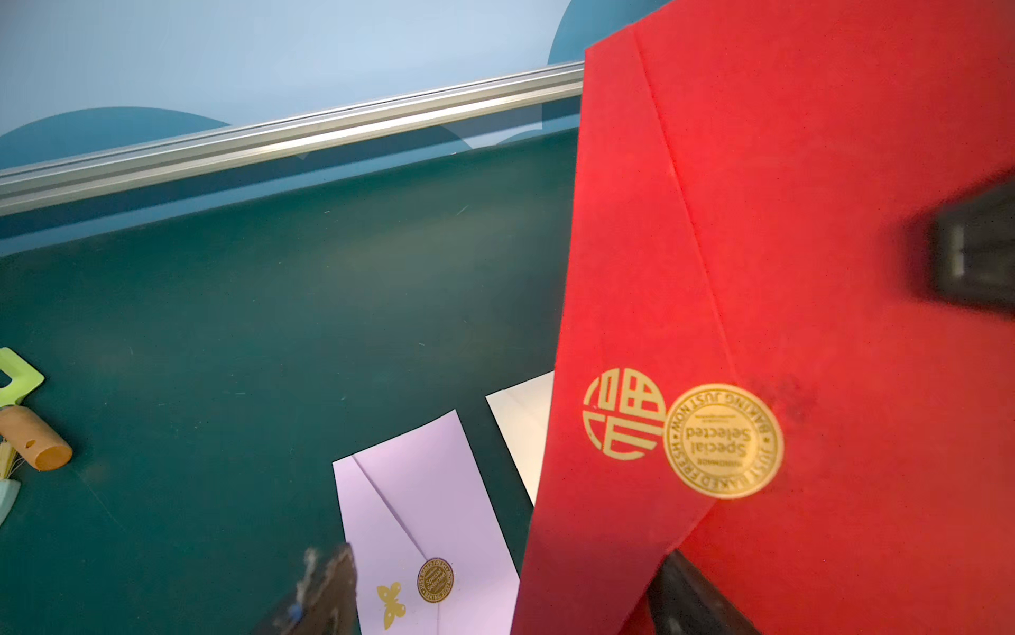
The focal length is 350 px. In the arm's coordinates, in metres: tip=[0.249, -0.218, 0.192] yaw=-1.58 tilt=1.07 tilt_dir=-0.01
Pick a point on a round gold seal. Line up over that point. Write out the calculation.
Round gold seal: pixel (723, 440)
Where the gripper would land: (502, 583)
Gap right in the picture ≈ 0.052 m
Gap up in the picture ≈ 0.017 m
Picture right, in the arm's axes = (cos(yaw), sin(yaw)) = (cos(-1.58), sin(-1.58)) = (-0.009, -1.000)
Picture up, in the arm's axes = (-sin(yaw), cos(yaw)) = (1.000, -0.009)
Move = gap right · picture right + gap up · picture up = 0.052 · (-0.009, -1.000) + 0.017 · (1.000, -0.009) = (0.017, -0.052) m
New position = tip + move = (0.249, -0.218) + (0.017, -0.052) = (0.266, -0.270) m
Length of the move = √(0.017² + (-0.052)²) = 0.055 m
Lined up to begin with (within 0.02 m)? 0.055 ≥ 0.02, so no
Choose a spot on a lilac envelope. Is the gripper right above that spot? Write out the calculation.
Lilac envelope: pixel (418, 521)
Where the gripper would land: (502, 583)
Gap right in the picture ≈ -0.062 m
Gap up in the picture ≈ 0.037 m
Picture right, in the arm's axes = (cos(yaw), sin(yaw)) = (cos(-1.58), sin(-1.58)) = (-0.009, -1.000)
Picture up, in the arm's axes = (-sin(yaw), cos(yaw)) = (1.000, -0.009)
Move = gap right · picture right + gap up · picture up = -0.062 · (-0.009, -1.000) + 0.037 · (1.000, -0.009) = (0.038, 0.062) m
New position = tip + move = (0.249, -0.218) + (0.038, 0.062) = (0.287, -0.156) m
Length of the move = √(0.038² + 0.062²) = 0.073 m
Lined up (within 0.02 m)? 0.073 ≥ 0.02, so no
